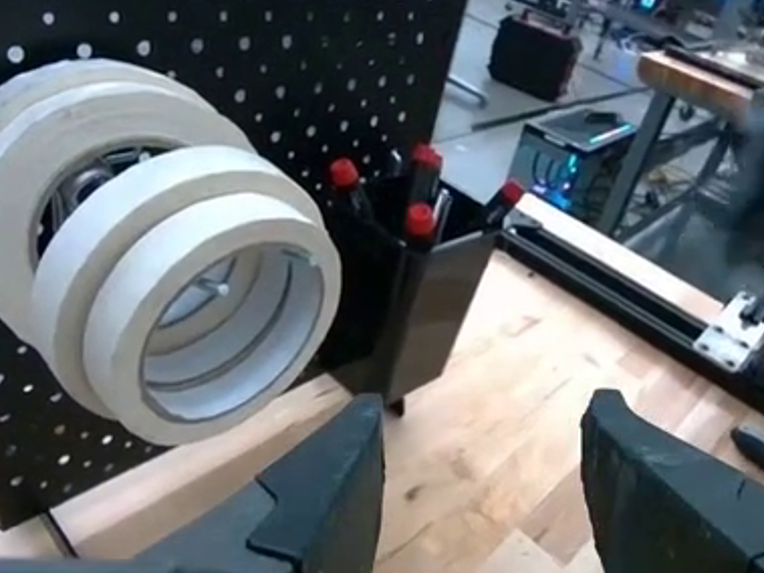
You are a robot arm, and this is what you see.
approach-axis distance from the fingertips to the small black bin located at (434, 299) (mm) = 284
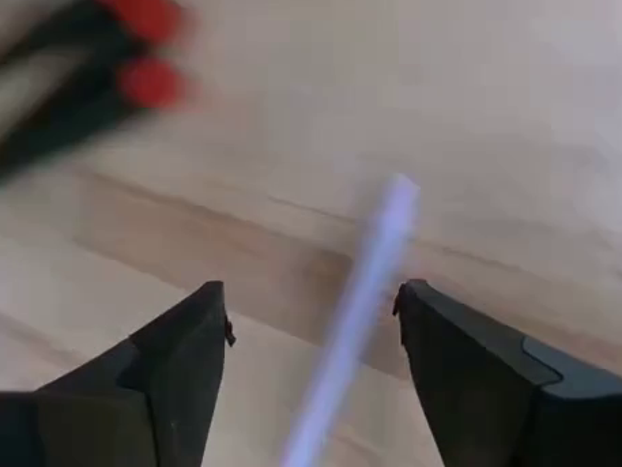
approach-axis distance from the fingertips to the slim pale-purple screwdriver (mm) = 14
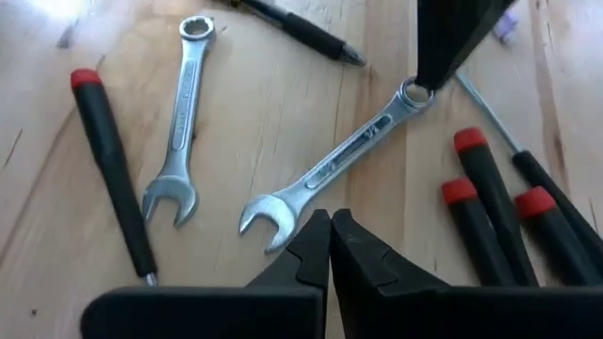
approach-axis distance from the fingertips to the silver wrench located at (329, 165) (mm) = 49
